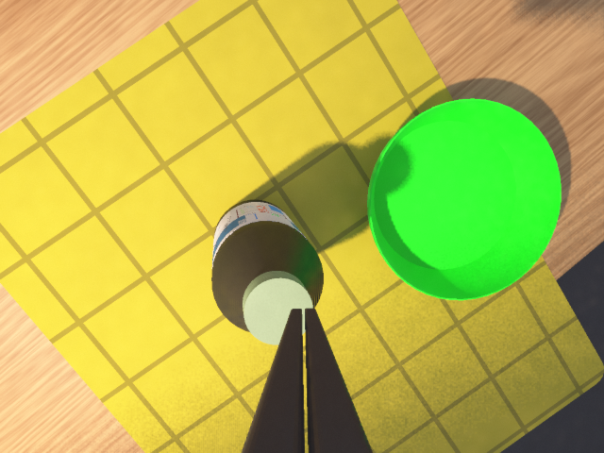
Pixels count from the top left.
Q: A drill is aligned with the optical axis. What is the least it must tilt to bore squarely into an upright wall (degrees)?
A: 77
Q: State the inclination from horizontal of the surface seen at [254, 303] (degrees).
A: 0
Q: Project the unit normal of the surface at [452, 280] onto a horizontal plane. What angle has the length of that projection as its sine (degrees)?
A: 66
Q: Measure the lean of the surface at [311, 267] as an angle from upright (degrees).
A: 26
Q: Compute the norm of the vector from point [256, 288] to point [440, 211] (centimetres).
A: 22
